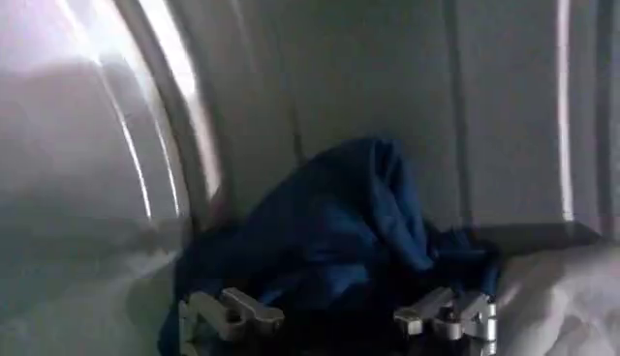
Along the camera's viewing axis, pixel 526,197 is 22cm out.
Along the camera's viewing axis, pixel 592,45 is 20cm out.
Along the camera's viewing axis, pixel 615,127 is 20cm out.
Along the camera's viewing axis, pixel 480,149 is 23cm out.
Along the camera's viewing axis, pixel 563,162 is 21cm out.
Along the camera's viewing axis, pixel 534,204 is 22cm out.
